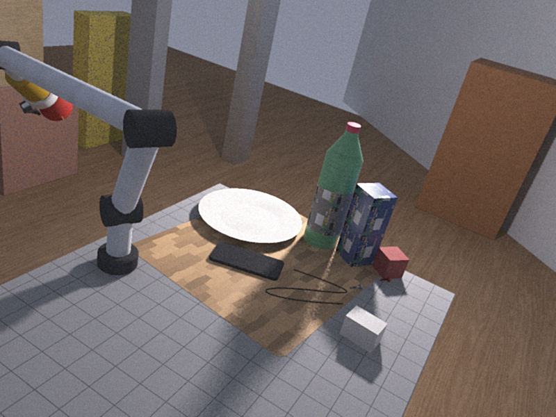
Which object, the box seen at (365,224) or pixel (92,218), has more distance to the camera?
pixel (92,218)
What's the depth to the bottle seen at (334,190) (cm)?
approx. 113.3 cm
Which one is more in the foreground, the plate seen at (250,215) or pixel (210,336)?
pixel (210,336)
